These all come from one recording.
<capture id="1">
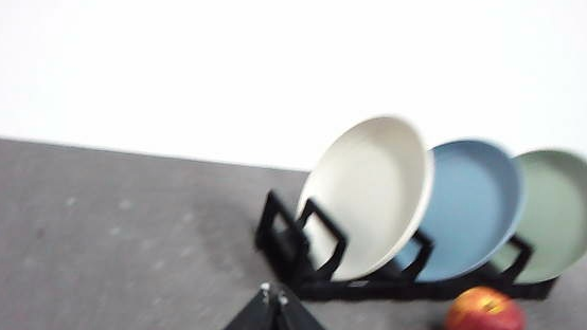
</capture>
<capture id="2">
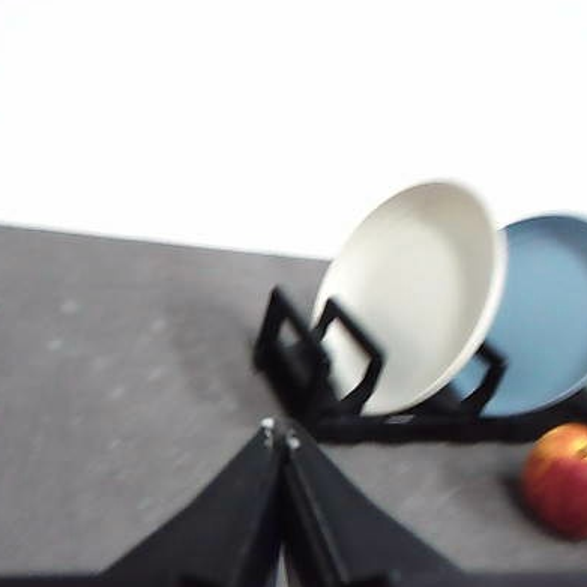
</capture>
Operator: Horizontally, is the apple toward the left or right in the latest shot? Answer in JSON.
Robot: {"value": "right"}
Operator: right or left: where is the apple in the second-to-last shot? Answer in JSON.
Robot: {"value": "right"}
